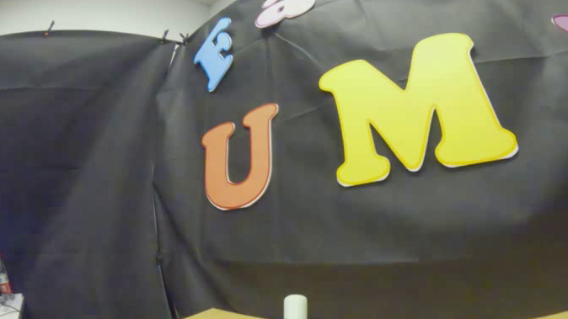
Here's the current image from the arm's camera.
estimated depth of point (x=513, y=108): 35.2 cm
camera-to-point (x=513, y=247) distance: 31.4 cm
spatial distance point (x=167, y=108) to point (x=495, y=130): 126.8 cm
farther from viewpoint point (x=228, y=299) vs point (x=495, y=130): point (x=228, y=299)
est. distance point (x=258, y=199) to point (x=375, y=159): 34.3 cm
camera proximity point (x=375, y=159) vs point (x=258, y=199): point (x=375, y=159)
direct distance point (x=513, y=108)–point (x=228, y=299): 92.4 cm
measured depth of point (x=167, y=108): 121.0 cm
